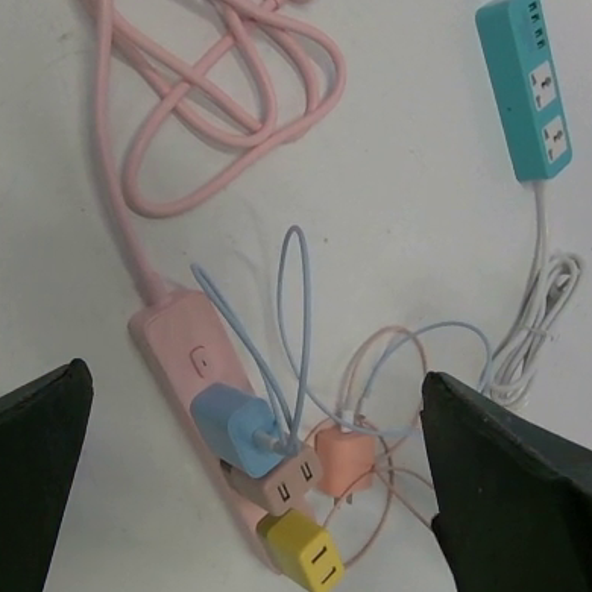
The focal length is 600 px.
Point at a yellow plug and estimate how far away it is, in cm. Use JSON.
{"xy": [302, 548], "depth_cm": 34.6}
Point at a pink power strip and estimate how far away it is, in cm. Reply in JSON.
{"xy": [181, 337], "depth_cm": 33.1}
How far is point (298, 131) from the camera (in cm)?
38.7
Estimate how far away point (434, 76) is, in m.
0.471
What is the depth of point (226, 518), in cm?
39.6
